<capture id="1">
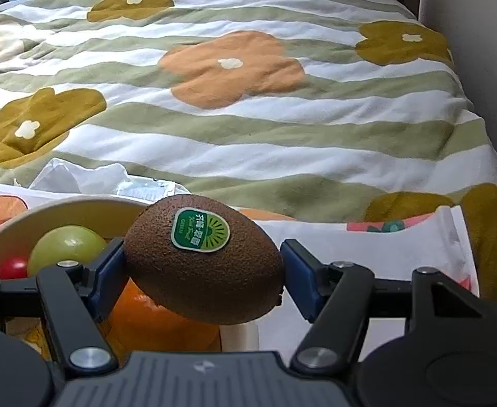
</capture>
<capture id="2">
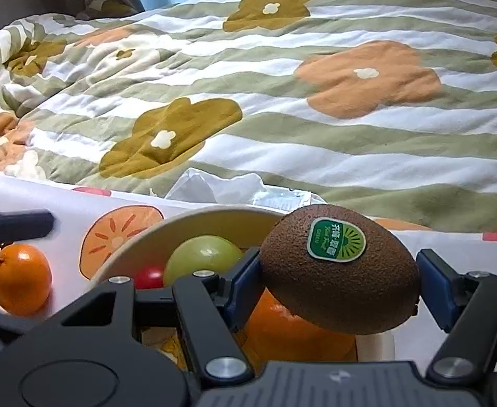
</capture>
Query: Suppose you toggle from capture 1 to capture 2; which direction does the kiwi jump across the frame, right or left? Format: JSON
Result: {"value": "right"}
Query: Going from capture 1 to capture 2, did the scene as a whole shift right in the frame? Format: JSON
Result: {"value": "yes"}
